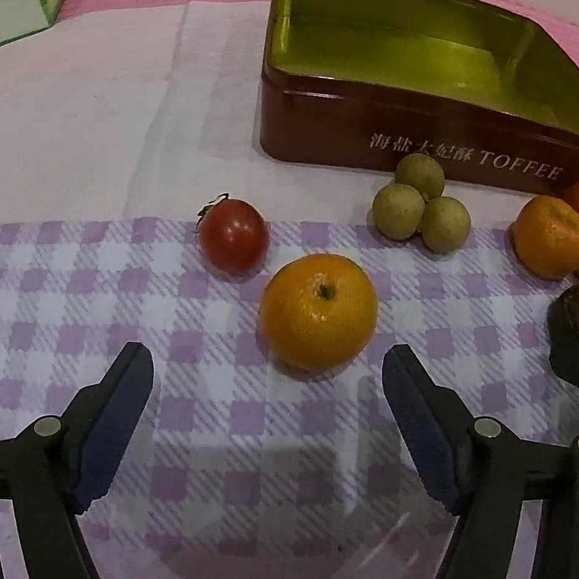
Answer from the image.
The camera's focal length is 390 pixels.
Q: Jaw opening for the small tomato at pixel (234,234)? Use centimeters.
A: It's about 3.1 cm across.
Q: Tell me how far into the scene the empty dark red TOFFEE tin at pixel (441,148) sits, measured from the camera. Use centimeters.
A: Close to 17.5 cm.
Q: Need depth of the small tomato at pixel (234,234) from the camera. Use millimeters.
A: 145 mm, roughly.
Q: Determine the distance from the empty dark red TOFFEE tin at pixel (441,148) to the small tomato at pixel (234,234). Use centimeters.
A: Straight line: 11.3 cm.
